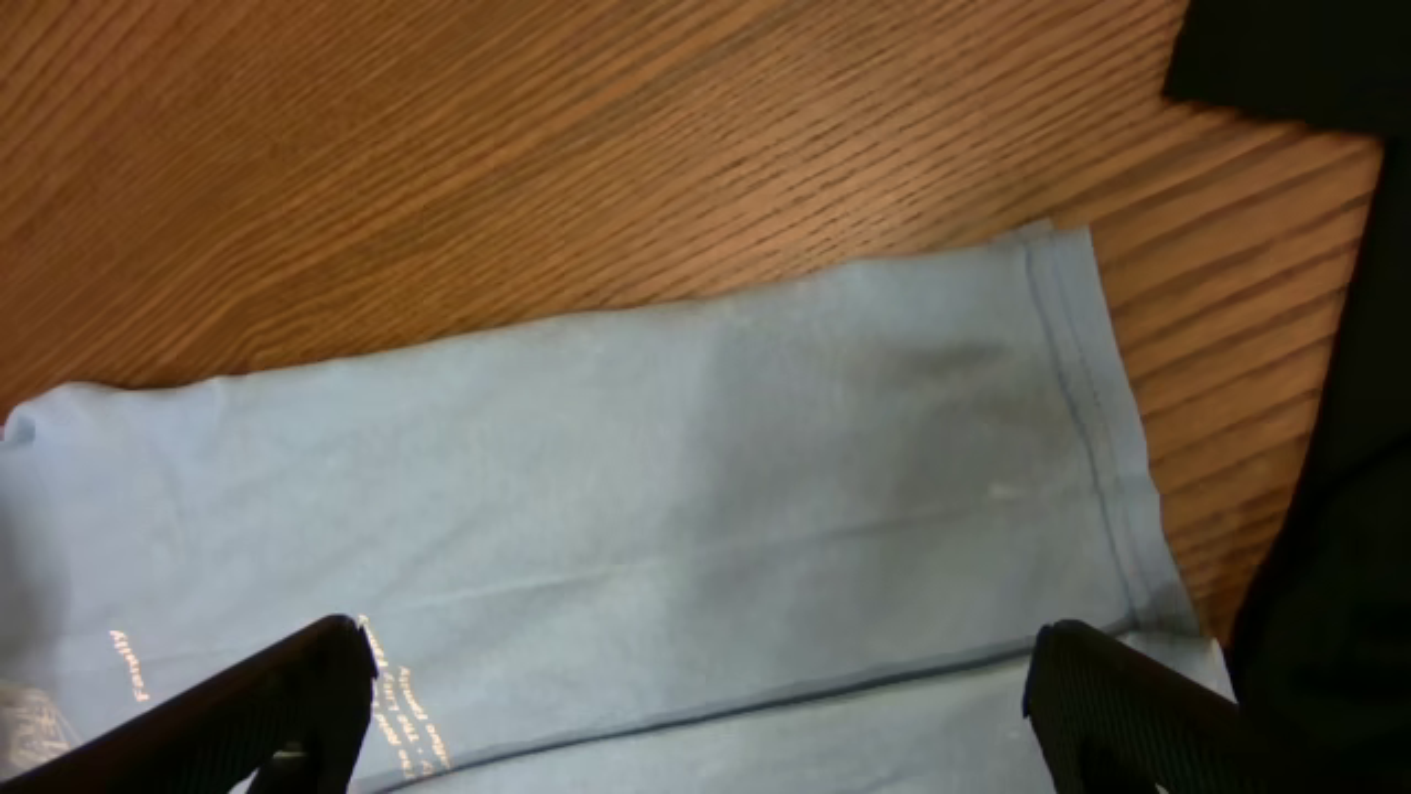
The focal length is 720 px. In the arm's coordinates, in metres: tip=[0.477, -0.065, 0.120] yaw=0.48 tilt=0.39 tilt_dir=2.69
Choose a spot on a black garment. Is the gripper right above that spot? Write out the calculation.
Black garment: pixel (1286, 58)
Where the gripper would land: (801, 463)
Error right in the picture: about 0.114 m
Error up in the picture: about 0.105 m
Picture right, in the arm's axes = (cos(yaw), sin(yaw)) = (cos(0.48), sin(0.48)) = (0.887, 0.462)
Picture up, in the arm's axes = (-sin(yaw), cos(yaw)) = (-0.462, 0.887)
Move = error right * picture right + error up * picture up = 0.114 * (0.887, 0.462) + 0.105 * (-0.462, 0.887) = (0.053, 0.146) m
Goal = tip + move = (0.477, -0.065) + (0.053, 0.146) = (0.530, 0.081) m
Distance to move = sqrt(0.053^2 + 0.146^2) = 0.155 m
Lined up (within 0.02 m)? 0.155 >= 0.02, so no
